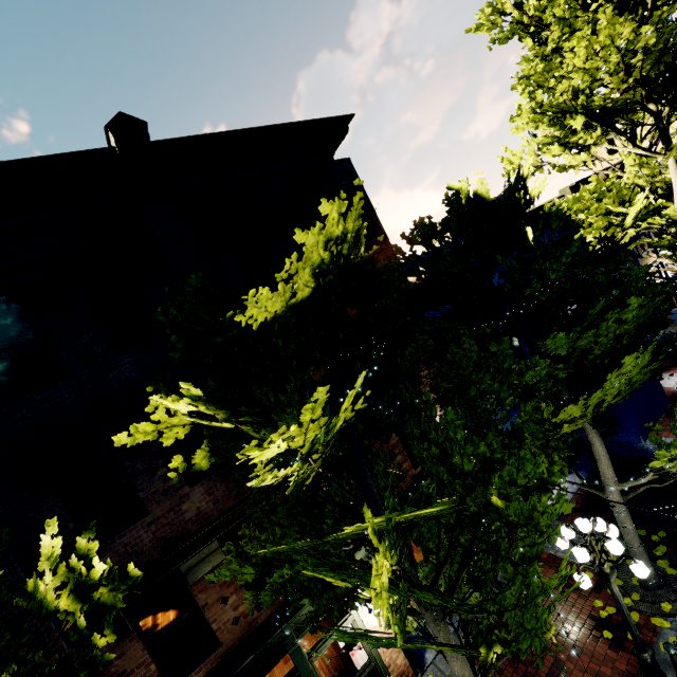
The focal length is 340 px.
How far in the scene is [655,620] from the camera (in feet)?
24.1

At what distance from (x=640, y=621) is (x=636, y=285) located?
24.4ft

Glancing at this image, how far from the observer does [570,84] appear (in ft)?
36.9

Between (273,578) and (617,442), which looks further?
(617,442)

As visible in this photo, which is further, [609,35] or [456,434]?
[609,35]

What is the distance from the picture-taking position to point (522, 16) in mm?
11102

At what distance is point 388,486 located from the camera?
6.88 metres

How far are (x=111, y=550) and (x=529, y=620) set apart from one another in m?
6.74

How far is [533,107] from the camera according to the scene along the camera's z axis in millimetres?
11484

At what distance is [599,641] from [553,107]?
14.8 metres

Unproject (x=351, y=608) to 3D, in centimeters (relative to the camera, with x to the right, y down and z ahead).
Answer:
(19, 380, 476)

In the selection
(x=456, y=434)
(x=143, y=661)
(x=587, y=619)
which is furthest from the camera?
(x=587, y=619)

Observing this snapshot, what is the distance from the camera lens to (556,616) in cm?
837

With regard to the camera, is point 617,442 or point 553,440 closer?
point 553,440

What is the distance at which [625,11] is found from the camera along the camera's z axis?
10.2 metres

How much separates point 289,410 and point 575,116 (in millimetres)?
13553

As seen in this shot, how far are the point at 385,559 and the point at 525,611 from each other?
1.87 meters

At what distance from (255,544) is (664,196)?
18.0m

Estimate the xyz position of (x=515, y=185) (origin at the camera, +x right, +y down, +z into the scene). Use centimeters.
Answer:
(427, -368, 816)

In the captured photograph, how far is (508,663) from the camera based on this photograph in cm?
792

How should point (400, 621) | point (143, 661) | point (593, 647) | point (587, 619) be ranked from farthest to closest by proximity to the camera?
point (587, 619)
point (593, 647)
point (143, 661)
point (400, 621)

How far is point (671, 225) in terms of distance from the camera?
10992 mm

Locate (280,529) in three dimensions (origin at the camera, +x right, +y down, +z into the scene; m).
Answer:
(-1.01, 3.36, 5.95)
